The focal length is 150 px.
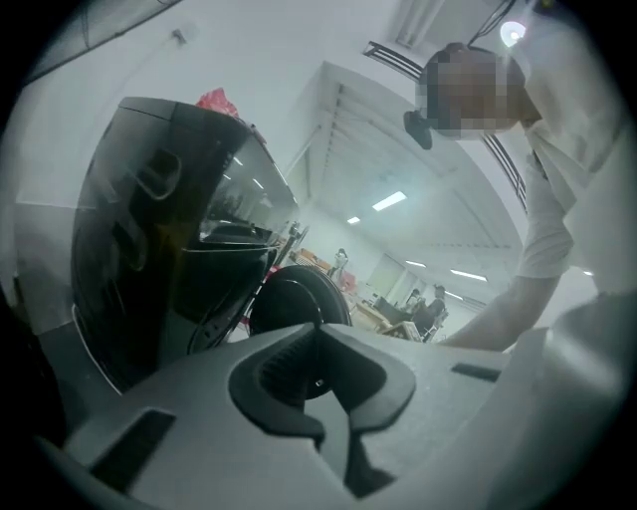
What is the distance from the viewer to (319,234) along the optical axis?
647.2cm

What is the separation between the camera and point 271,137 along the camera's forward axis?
1.288 metres

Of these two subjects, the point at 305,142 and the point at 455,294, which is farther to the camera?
the point at 455,294

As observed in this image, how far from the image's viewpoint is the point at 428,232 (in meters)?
3.494

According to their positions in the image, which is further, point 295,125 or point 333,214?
point 333,214

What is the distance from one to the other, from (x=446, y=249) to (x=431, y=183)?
101.77 inches

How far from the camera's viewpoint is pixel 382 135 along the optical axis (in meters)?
1.820

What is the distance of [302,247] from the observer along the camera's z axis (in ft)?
21.686

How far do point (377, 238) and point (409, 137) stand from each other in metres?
5.052

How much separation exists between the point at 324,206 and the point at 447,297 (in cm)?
733.6

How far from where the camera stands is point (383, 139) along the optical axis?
6.179ft

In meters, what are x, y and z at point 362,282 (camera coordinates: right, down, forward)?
(2.027, 1.483, 6.577)

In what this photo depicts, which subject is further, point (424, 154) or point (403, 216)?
point (403, 216)

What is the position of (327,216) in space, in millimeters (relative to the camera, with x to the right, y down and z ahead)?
(425, -1462, 6460)

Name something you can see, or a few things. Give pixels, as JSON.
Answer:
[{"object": "machine", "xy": [150, 260]}]

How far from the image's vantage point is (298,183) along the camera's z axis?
373.6cm

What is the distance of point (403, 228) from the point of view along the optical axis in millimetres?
4251

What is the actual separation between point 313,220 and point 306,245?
1141 mm
